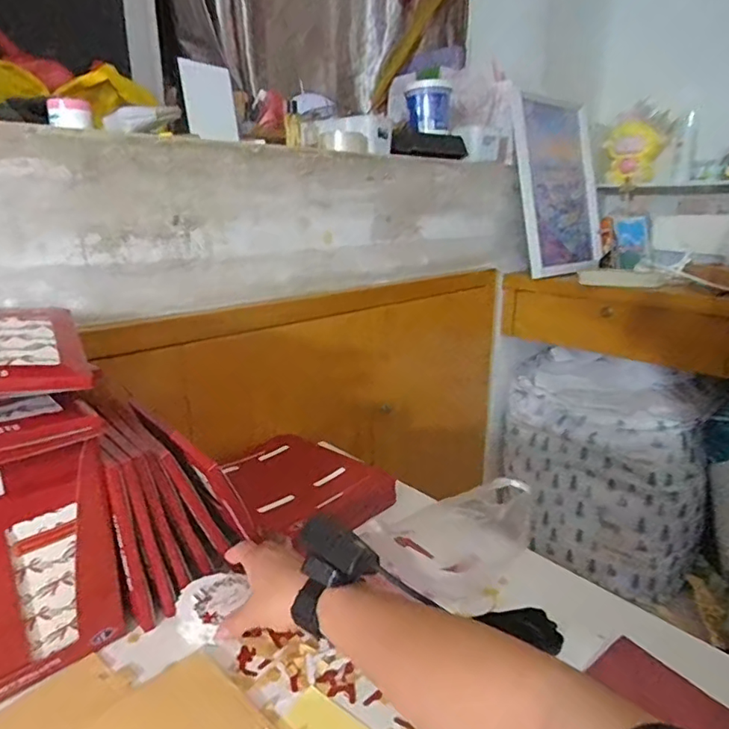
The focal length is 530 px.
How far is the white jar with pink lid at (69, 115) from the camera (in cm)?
78.0
